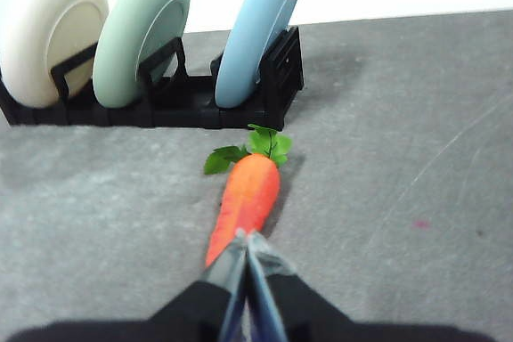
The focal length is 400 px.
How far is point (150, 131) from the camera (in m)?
0.49
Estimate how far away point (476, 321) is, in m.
0.23
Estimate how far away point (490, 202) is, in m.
0.30
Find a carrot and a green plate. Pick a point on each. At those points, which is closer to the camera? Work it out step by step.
Carrot: pixel (253, 184), depth ~ 31.3 cm
Green plate: pixel (148, 16), depth ~ 41.3 cm
Comparison: 31.3 < 41.3
Closer to the camera: carrot
